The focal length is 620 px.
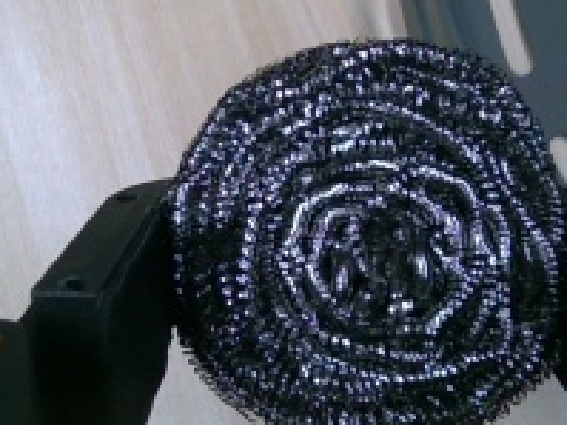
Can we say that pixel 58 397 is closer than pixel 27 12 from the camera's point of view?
Yes

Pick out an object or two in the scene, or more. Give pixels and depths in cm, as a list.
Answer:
- scourer (366,249): 6.7 cm

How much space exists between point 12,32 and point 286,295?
0.542 feet

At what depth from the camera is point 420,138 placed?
6.8 centimetres

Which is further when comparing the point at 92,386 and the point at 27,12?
the point at 27,12

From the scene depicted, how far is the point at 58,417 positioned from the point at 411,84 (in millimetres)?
52

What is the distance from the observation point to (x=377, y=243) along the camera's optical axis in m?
0.067

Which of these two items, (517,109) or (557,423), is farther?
(557,423)

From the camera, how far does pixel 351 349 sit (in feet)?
0.224

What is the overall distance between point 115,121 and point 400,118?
0.460ft

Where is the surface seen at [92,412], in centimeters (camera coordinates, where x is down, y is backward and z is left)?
(2.1, -6.6, 2.0)

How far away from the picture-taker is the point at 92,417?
0.066m

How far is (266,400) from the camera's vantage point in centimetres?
7.1

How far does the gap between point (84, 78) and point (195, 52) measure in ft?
0.117

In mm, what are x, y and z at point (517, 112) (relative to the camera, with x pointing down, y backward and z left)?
(-11, -70, -27)

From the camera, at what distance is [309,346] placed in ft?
0.227

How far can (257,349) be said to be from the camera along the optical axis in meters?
0.070

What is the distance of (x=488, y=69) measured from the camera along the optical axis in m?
0.070
